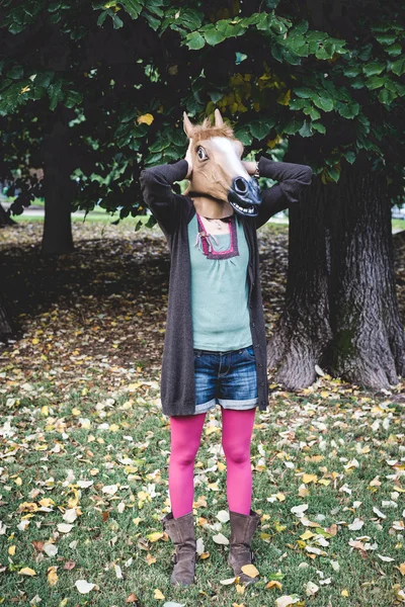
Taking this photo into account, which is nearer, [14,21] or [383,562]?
[383,562]

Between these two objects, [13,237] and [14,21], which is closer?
[14,21]

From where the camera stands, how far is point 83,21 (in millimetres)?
5004

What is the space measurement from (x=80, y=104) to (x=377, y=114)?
2.47 metres

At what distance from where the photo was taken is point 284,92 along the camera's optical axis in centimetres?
459

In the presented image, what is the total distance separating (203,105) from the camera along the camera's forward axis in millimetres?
4664

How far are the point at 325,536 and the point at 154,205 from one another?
222 cm

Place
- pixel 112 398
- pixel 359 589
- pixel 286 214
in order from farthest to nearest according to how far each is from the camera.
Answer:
pixel 286 214, pixel 112 398, pixel 359 589

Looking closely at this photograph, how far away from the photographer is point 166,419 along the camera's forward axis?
5.59 m

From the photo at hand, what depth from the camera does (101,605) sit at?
3248 mm

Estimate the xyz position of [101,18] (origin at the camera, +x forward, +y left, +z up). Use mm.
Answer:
(4141, 635, 1798)

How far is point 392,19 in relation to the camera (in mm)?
4957

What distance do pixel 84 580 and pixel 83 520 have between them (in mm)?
628

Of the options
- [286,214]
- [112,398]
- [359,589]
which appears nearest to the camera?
[359,589]

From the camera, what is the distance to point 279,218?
92.7 ft

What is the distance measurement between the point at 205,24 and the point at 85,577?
3.71m

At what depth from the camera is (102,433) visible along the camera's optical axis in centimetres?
531

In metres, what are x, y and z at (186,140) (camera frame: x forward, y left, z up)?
(4.86, 0.12, 1.21)

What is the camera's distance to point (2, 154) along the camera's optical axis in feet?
32.2

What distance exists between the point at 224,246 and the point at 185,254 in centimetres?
20

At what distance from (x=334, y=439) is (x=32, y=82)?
3.62m

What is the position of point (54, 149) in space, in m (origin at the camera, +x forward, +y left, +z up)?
(9.48, 2.14, 2.23)

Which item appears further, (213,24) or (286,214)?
(286,214)
